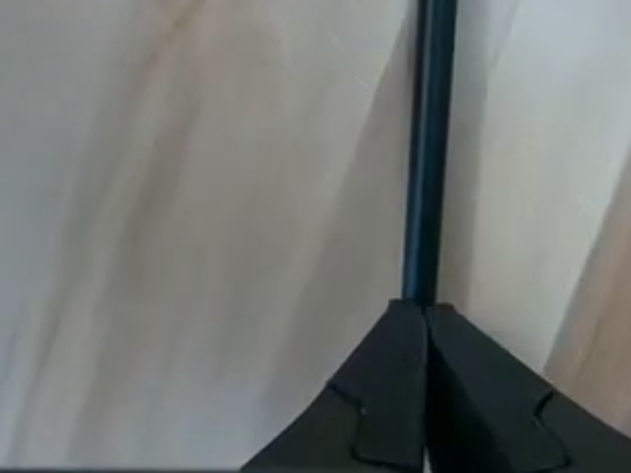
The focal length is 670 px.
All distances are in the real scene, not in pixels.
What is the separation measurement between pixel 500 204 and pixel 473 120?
0.015 m

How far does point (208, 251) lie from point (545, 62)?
0.207ft

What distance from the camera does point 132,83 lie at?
10.9cm

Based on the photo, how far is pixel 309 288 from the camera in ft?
0.363

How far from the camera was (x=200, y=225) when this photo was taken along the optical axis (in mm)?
110

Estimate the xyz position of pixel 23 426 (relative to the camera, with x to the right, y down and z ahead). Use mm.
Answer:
(-49, 32, 115)

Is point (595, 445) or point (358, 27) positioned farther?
point (358, 27)

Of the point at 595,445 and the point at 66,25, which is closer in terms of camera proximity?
the point at 595,445

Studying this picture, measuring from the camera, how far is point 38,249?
0.367ft

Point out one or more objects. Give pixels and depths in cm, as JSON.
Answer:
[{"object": "thin dark paintbrush", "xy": [430, 99], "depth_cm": 10.5}]

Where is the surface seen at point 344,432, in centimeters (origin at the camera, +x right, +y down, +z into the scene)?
(0.3, 1.9, 6.5)

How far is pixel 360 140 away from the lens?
108 mm

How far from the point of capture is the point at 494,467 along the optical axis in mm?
64

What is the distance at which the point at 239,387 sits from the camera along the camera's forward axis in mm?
113

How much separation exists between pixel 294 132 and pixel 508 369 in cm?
5.2

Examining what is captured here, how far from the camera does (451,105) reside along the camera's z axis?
10.7 centimetres

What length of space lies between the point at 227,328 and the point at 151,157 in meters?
0.030
